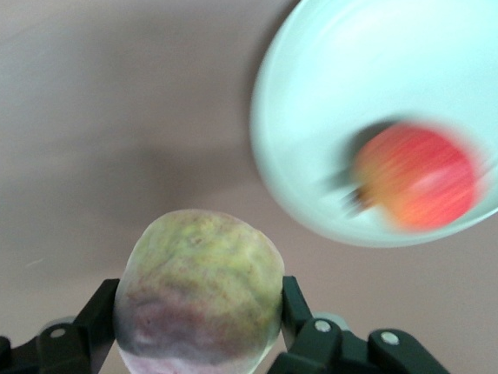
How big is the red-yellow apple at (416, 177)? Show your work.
Physical span ≈ 7.0 cm
Edge pixels: (392, 223), (441, 132)
Apparent span = √((441 - 392)² + (223 - 132)²) = 103 px
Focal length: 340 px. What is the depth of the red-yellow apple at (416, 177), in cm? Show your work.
Distance = focal length × physical span / apparent span = 340 × 7.0 / 103 = 23.1 cm
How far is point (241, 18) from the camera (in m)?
0.239
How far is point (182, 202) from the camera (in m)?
0.309
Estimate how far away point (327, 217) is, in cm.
29.0
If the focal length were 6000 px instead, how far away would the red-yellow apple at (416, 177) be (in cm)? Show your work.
Distance = focal length × physical span / apparent span = 6000 × 7.0 / 103 = 407.8 cm
